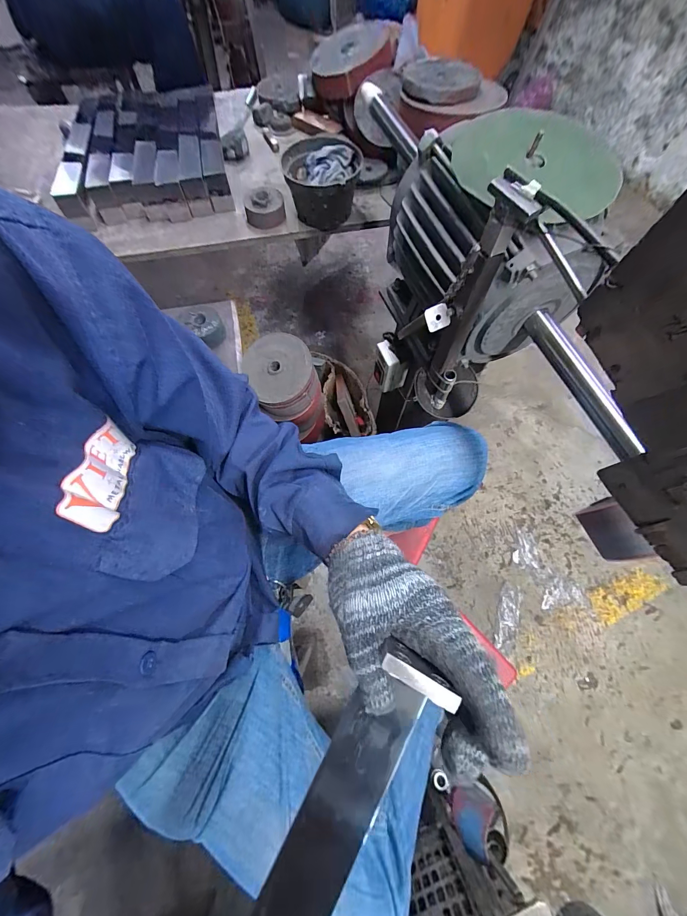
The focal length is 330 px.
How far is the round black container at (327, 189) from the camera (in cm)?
77.6
